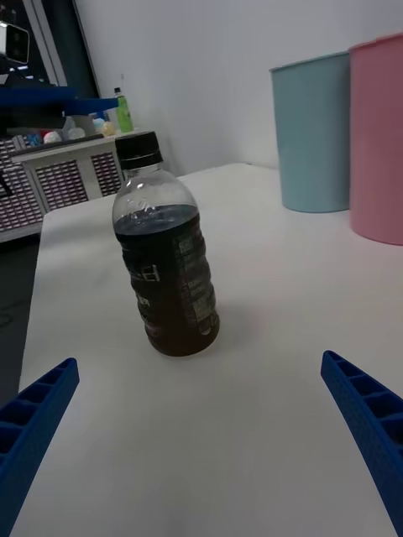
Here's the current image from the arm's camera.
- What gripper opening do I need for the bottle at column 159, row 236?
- 6.3cm
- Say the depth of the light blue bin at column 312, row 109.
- 46.7cm
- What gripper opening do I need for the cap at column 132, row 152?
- 2.9cm
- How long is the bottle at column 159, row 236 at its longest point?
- 17.9cm
